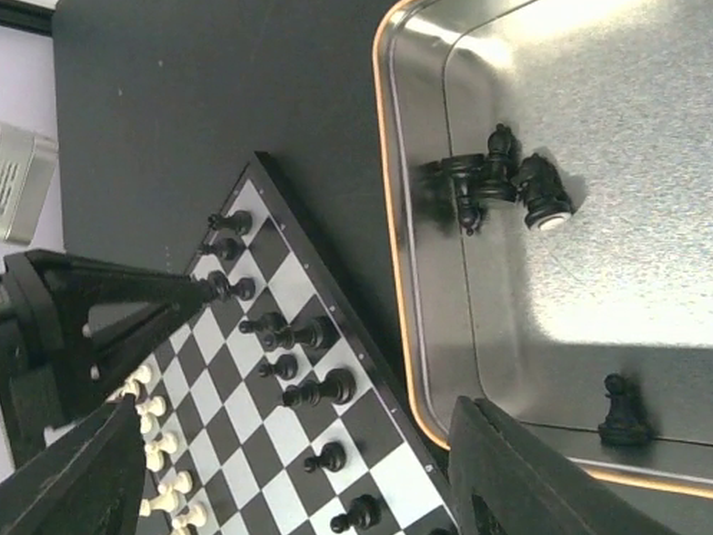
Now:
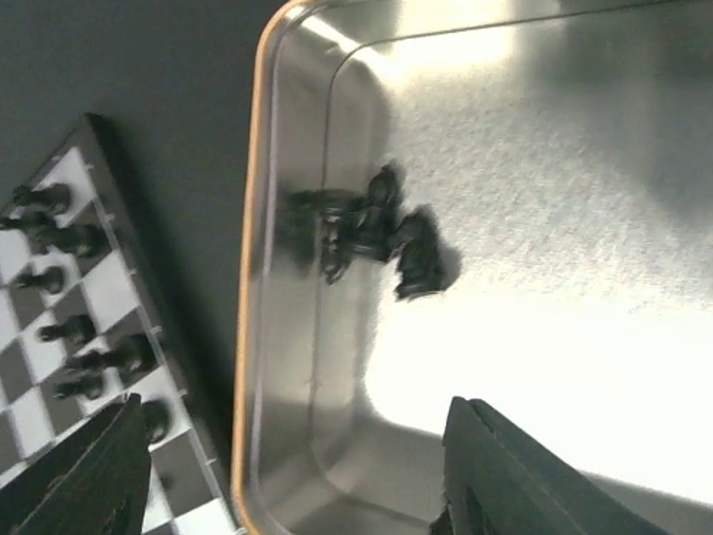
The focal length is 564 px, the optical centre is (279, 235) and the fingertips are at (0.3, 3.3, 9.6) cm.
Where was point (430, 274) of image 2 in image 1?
[552, 201]
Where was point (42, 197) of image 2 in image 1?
[229, 222]
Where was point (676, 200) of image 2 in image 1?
out of view
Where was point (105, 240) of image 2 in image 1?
[282, 245]
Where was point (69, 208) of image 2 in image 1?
[251, 228]
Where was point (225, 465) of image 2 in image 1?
[406, 410]
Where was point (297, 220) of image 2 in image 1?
[431, 186]
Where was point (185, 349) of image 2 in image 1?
[360, 320]
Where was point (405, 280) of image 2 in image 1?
[530, 210]
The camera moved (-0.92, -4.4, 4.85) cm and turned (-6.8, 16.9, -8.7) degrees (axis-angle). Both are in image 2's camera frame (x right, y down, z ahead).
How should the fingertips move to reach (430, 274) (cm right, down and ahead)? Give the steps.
Match in image 1: (552, 201)
Lens distortion: small
Corrected for the turn = (552, 201) rotated by (6.8, -16.9, 8.7) degrees = (376, 166)
Shift in y = 166 - 274 = -108 px
Pixels from centre = 166 - 235 = -69 px
Depth = (focal length · move down - pixels from centre · move ahead) / shift = (564 · (-4.4) - (-69) · 4.85) / (-108) = (-2481.6 - (-334.65)) / (-108) = -2146.95 / (-108) = 19.9 cm
Right of the camera = (x - centre x) · depth / focal length = (430 - 279) · 19.9 / 564 = 5.3 cm
Down from the camera = (y - centre y) · depth / focal length = (274 - 235) · 19.9 / 564 = 1.4 cm
Offset = (right, down, depth) - fingertips = (5.3, 1.4, 19.9) - (0.3, 3.3, 9.6) = (5.0, -1.9, 10.3) cm
Between the fingers? no
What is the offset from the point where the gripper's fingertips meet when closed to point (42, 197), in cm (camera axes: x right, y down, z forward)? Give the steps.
Match in image 1: (229, 222)
Lens distortion: small
Corrected for the turn = (229, 222) rotated by (6.8, -16.9, 8.7) degrees = (59, 129)
Shift in y = 129 - 197 = -68 px
Pixels from centre = 129 - 235 = -106 px
Depth = (focal length · move down - pixels from centre · move ahead) / shift = (564 · (-4.4) - (-106) · 4.85) / (-68) = (-2481.6 - (-514.1)) / (-68) = -1967.5 / (-68) = 28.9 cm
Right of the camera = (x - centre x) · depth / focal length = (42 - 279) · 28.9 / 564 = -12.1 cm
Down from the camera = (y - centre y) · depth / focal length = (197 - 235) · 28.9 / 564 = -1.9 cm
Offset = (right, down, depth) - fingertips = (-12.1, -1.9, 28.9) - (0.3, 3.3, 9.6) = (-12.4, -5.2, 19.3) cm
Between the fingers? no
